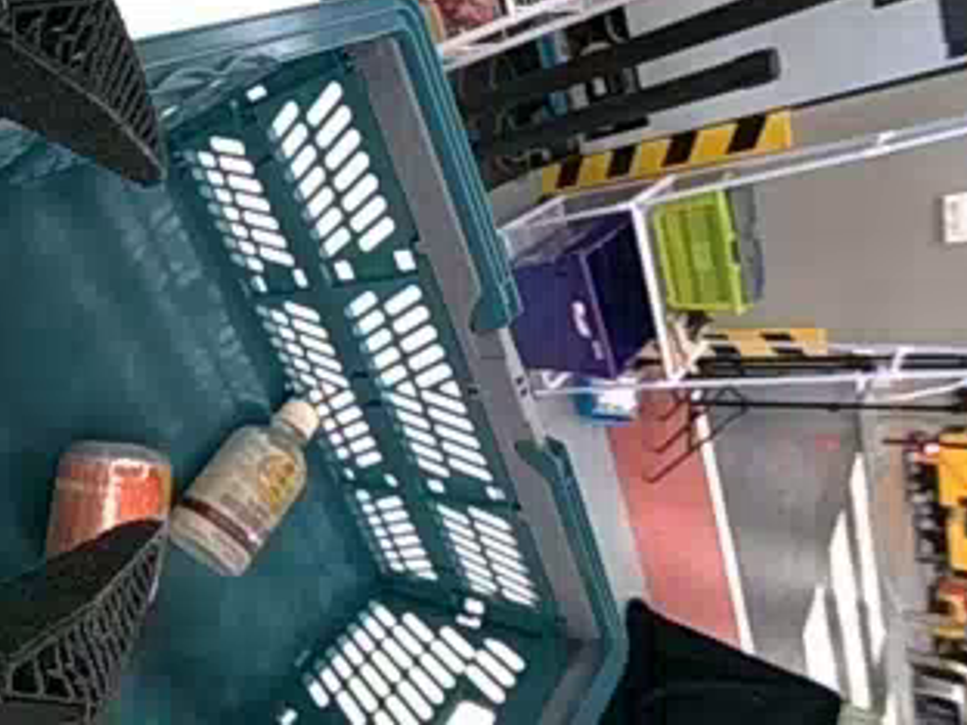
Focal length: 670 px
Query: What is the length of the pale bottle near column 243, row 494 at its widest or tallest, whichever is longer?
Result: ~13.8 centimetres
Query: How wide do my fingers need to spread to hold the pale bottle near column 243, row 494?
Result: ~6.6 centimetres
Query: Camera-to-orange bottle near column 106, row 491 range?
Result: ~39.1 centimetres
